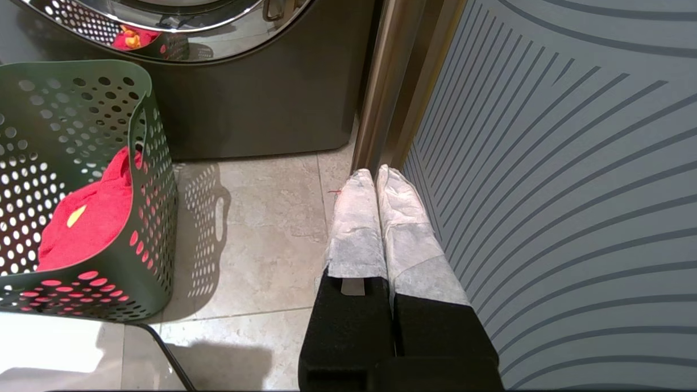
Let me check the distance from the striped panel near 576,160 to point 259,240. 26.6 inches
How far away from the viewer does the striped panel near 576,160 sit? 8.4 inches
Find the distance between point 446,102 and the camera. 13.2 inches
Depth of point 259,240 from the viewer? 31.2 inches
